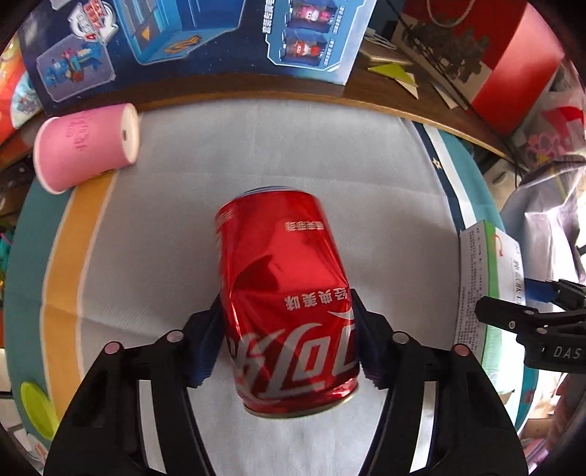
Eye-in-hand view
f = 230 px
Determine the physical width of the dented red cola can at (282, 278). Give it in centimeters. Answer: 5.3 centimeters
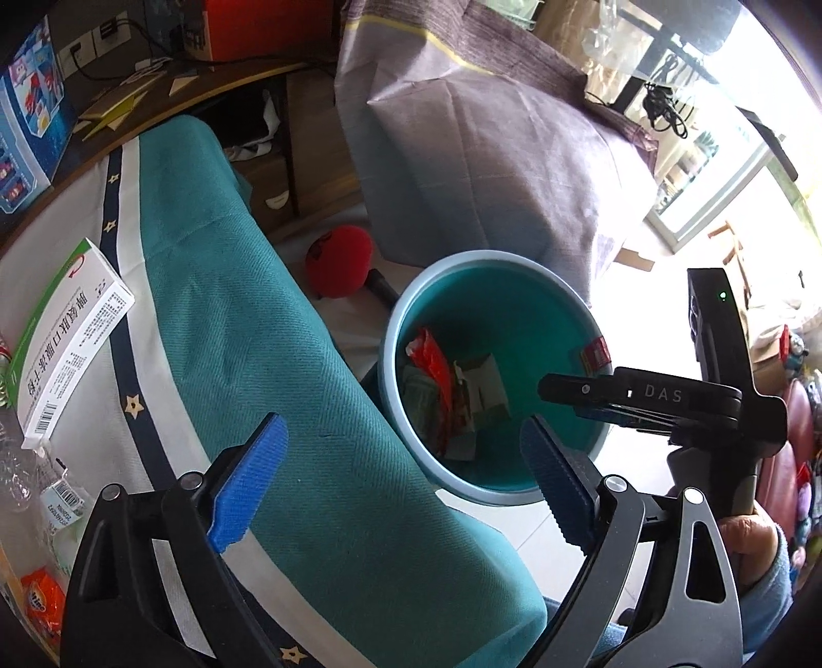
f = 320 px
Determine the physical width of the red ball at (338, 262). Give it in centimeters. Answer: 14.2 centimeters
